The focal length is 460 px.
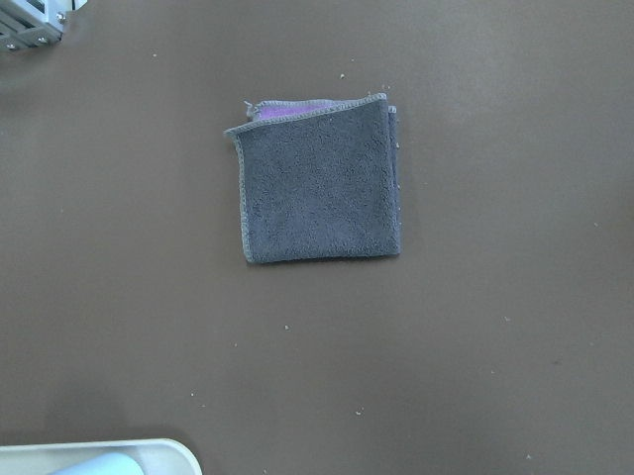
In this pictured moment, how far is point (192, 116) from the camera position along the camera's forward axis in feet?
1.30

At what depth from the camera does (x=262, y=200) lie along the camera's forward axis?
1.204ft

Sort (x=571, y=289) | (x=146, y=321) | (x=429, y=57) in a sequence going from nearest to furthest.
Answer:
(x=571, y=289) < (x=429, y=57) < (x=146, y=321)

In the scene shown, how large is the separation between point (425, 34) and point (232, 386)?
1.054ft

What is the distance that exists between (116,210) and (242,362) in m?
0.17

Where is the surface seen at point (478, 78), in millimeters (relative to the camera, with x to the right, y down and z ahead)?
(124, -122, 354)

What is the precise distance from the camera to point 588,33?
34.1 centimetres

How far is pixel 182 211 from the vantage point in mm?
390

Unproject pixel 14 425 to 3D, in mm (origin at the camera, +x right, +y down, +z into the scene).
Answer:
(-267, 167, 401)

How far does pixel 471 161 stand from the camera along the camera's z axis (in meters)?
0.35

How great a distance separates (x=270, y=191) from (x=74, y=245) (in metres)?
0.19

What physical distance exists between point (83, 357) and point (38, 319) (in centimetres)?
5.8

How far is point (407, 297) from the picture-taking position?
13.70 inches

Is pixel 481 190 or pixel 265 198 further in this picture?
pixel 265 198

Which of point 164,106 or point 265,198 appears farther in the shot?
point 164,106

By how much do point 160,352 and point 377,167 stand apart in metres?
0.23

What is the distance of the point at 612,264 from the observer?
0.32 meters

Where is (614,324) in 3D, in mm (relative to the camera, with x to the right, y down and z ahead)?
(207, 62, 319)

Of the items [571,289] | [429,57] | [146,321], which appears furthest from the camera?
[146,321]

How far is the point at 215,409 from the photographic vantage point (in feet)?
1.21

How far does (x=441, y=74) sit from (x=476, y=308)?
183 mm

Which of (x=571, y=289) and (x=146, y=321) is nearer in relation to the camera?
(x=571, y=289)

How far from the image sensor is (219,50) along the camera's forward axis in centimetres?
39.8
